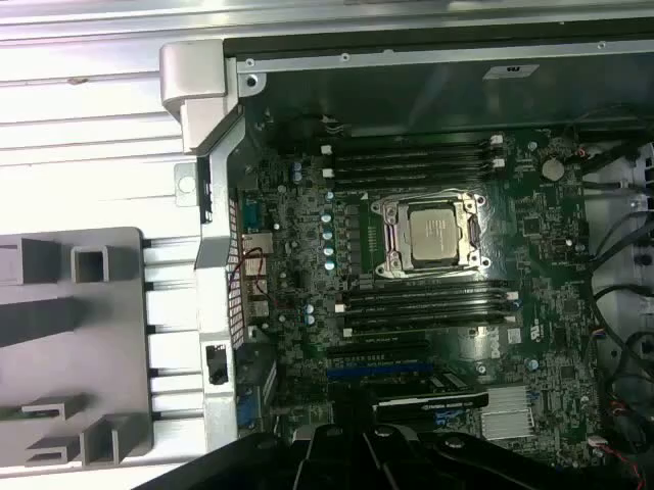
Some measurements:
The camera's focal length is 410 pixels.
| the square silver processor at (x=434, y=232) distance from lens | 353 mm |
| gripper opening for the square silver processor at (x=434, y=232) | 41 mm |
